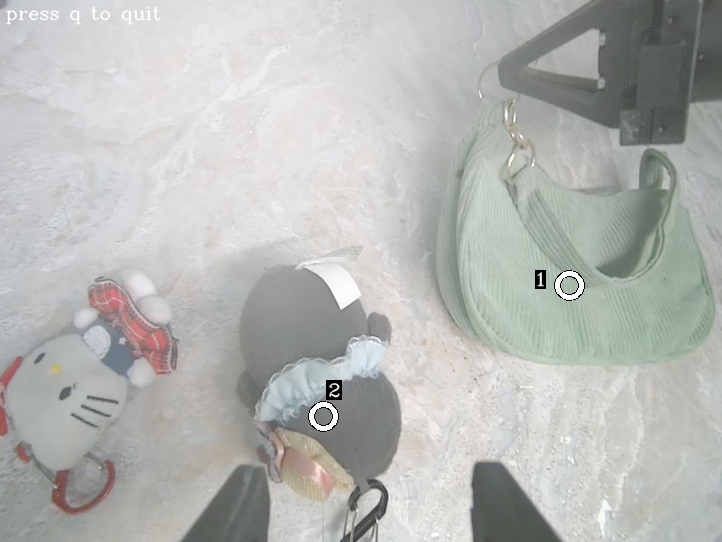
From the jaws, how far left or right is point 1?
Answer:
15 cm to the right
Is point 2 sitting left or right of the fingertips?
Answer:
Left
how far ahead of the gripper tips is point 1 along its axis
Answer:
20 cm
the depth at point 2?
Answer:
20 cm
